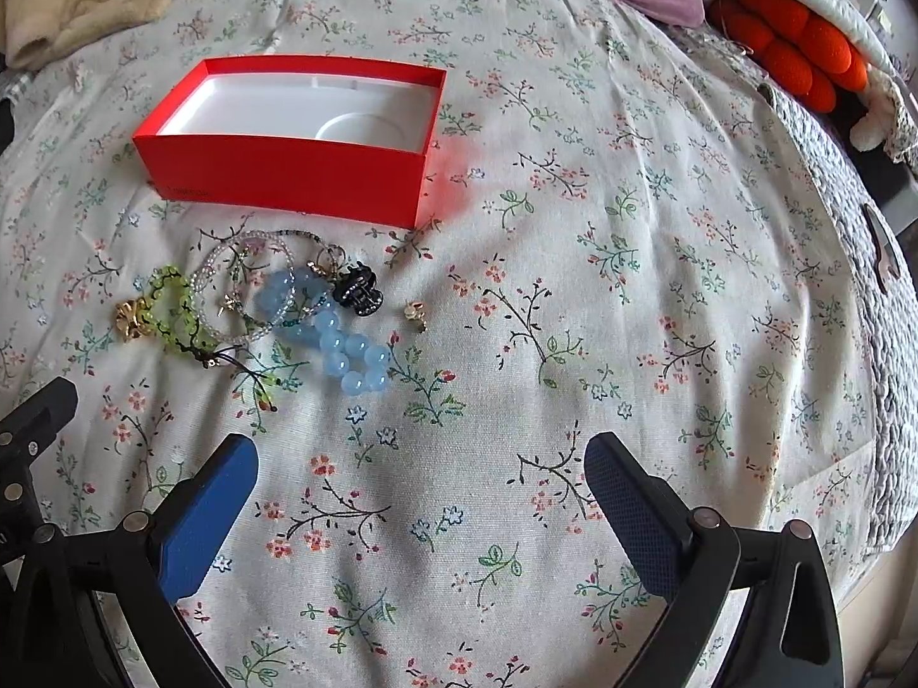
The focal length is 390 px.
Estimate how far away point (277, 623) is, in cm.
12.8
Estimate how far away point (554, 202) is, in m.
0.232
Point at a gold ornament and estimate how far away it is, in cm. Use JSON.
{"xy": [132, 320], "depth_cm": 17.4}
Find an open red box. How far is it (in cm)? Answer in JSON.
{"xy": [286, 176], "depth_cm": 18.9}
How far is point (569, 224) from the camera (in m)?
0.228
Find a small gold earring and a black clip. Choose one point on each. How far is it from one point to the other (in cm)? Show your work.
Small gold earring: pixel (414, 313), depth ≈ 19.6 cm
Black clip: pixel (358, 291), depth ≈ 19.1 cm
Offset in the image plane ≈ 3.0 cm
Depth offset = 19.6 − 19.1 = 0.5 cm
Straight-line distance = √(offset in the image plane² + depth offset²) = √(3.0² + 0.5²) = 3.0 cm
